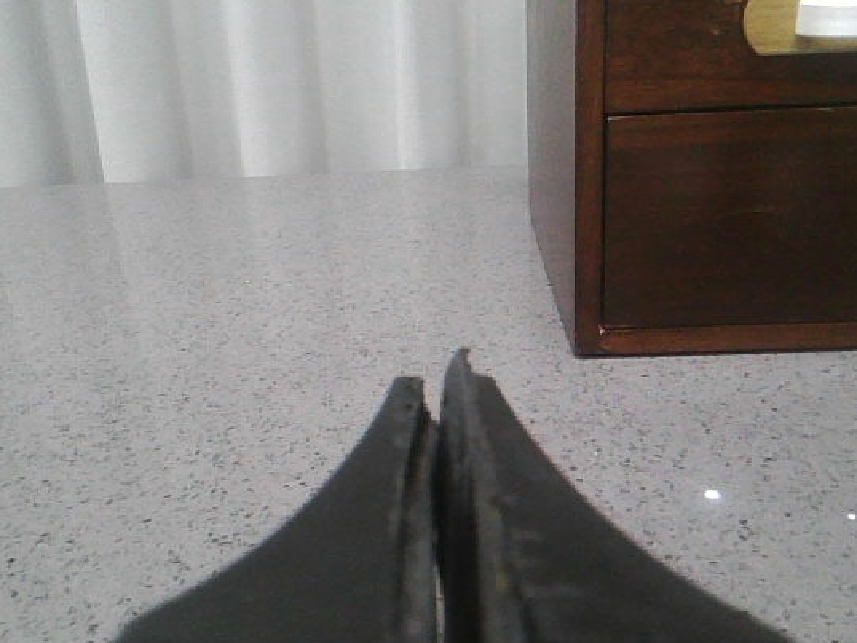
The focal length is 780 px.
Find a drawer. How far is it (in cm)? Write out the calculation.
Location: (787, 216)
Edges: (774, 110), (780, 322)
Size in the image = sqrt((780 - 774)^2 + (322 - 110)^2) = 212 px
True size: about 9.8 cm
Distance from the camera = focal length * true size / size in the image = 780 * 9.8 / 212 = 36.1 cm
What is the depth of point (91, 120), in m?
0.789
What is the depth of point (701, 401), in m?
0.330
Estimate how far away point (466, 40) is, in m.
0.758
